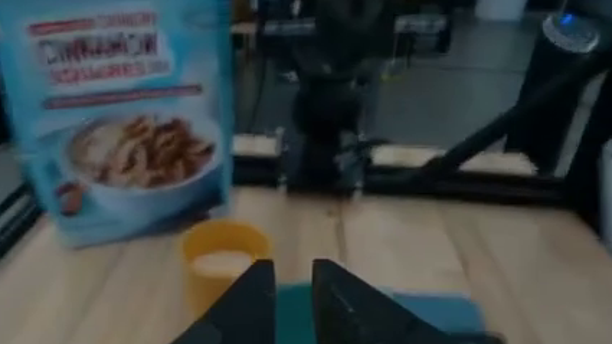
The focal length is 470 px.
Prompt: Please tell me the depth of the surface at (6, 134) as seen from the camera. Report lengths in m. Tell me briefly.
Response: In this image, the depth of the surface at (6, 134) is roughly 2.808 meters.

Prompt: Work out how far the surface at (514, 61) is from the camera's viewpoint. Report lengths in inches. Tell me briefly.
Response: The z-distance from the camera to the surface at (514, 61) is 195.1 inches.

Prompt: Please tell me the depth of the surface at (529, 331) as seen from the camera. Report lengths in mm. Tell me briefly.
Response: The z-distance from the camera to the surface at (529, 331) is 473 millimeters.

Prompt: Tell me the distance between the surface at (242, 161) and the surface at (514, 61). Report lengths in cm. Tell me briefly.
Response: As the crow flies, the surface at (242, 161) to the surface at (514, 61) is 486.4 centimeters.

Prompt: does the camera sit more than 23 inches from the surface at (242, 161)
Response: yes

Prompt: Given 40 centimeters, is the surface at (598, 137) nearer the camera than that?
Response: no

